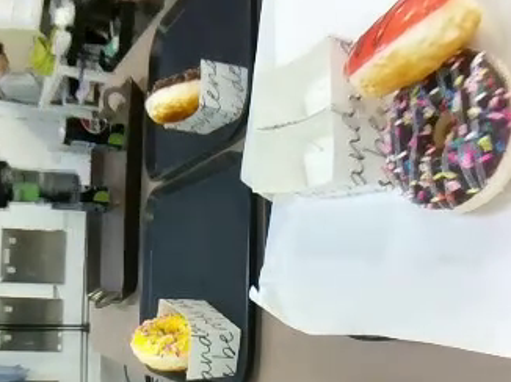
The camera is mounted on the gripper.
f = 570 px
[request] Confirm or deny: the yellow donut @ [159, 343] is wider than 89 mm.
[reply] No
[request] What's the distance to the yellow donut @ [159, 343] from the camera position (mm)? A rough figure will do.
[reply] 595
